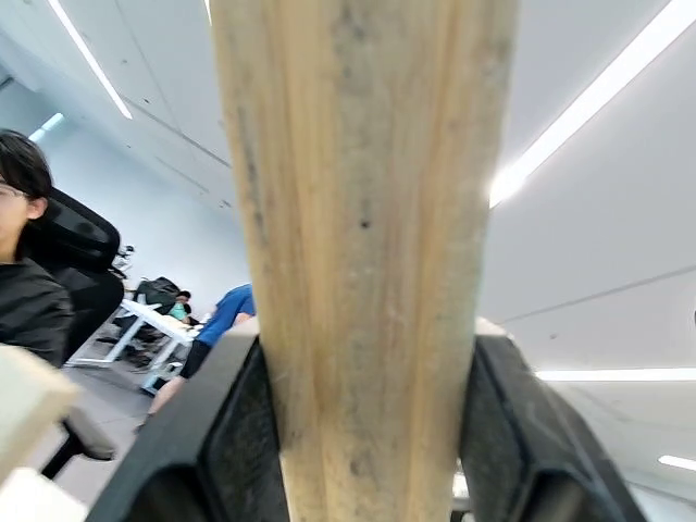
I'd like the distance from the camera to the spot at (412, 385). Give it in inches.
About 2.8 in from the camera.

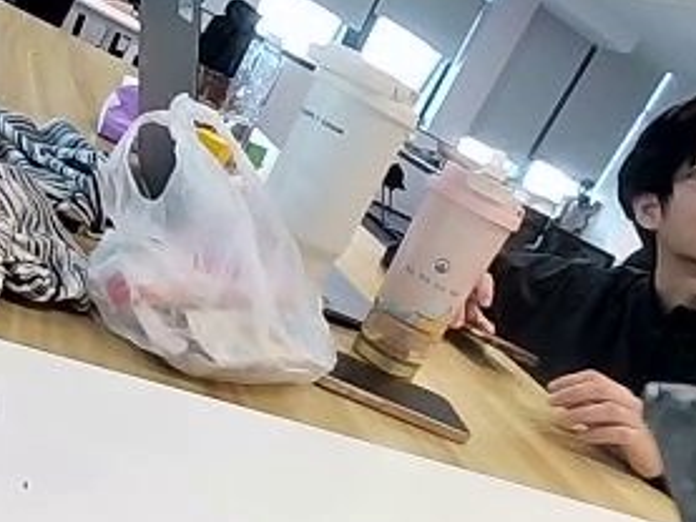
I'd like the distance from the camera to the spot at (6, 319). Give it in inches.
About 15.9 in from the camera.

